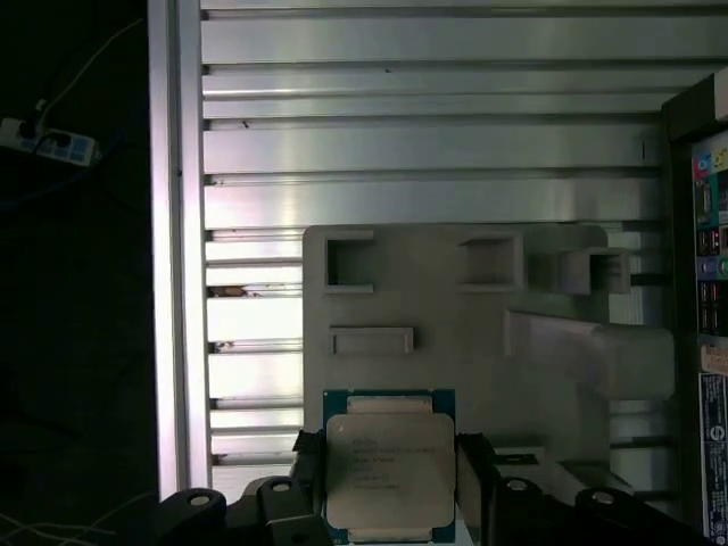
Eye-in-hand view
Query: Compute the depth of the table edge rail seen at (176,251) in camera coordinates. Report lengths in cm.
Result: ~31.9 cm.
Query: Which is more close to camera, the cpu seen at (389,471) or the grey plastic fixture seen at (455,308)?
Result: The cpu.
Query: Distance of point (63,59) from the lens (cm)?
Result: ~113.1 cm.
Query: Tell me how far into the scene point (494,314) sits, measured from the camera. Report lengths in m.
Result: ~0.317 m.
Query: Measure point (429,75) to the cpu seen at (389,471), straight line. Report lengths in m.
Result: ~0.280 m.
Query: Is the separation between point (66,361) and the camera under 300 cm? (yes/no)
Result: Yes.
